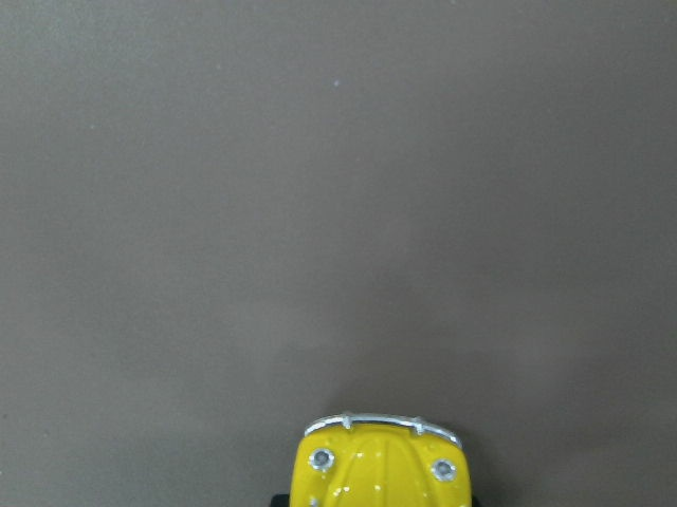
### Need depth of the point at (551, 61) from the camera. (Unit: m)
0.137

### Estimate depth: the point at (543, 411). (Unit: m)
0.149

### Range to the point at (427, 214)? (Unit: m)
0.145

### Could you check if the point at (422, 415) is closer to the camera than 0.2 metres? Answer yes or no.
Yes.

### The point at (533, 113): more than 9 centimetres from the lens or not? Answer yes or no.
Yes.

